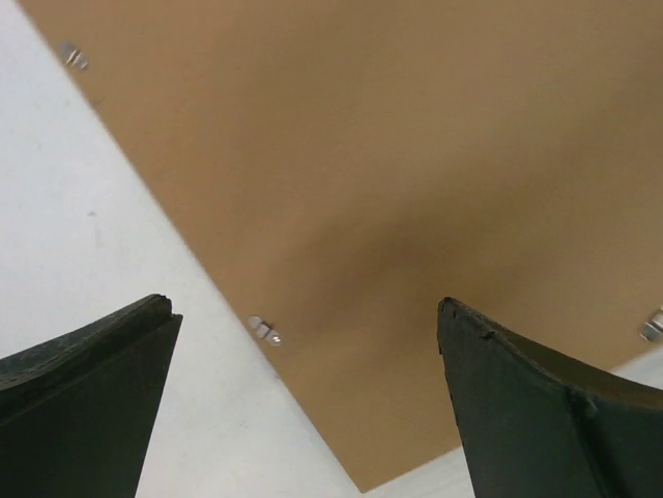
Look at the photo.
1. Distance of pixel (154, 28) from the lens? I need it in cm.
25.4
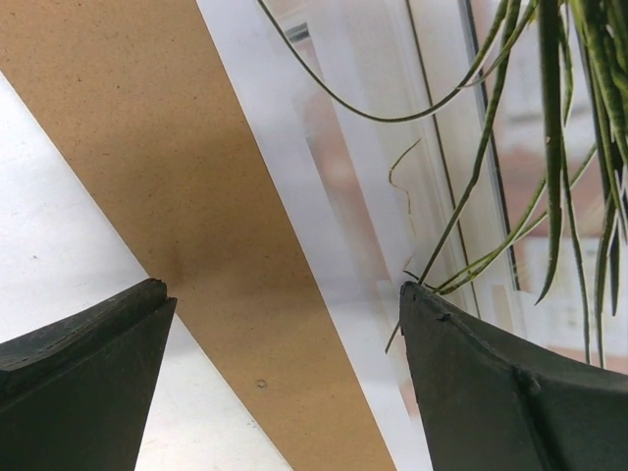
2. Distance of pixel (316, 146) from the lens? I need it in cm.
14.3
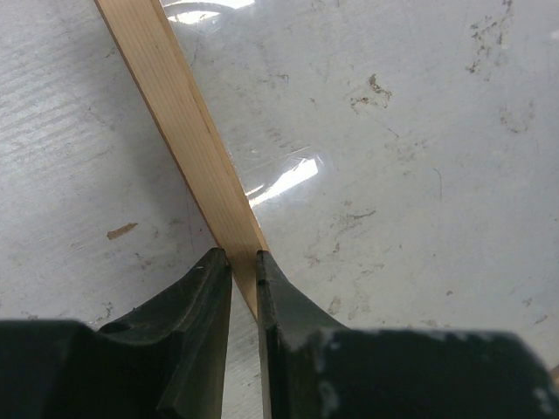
3. Distance of pixel (279, 288) from the lens? I need it in cm.
9.9
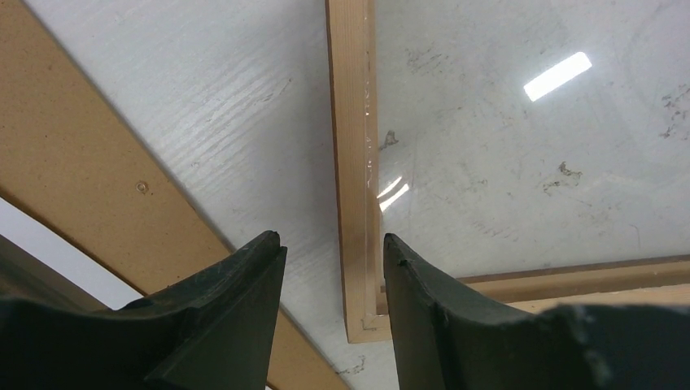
4. Distance of pixel (133, 50) from the lens? I need it in cm.
14.3
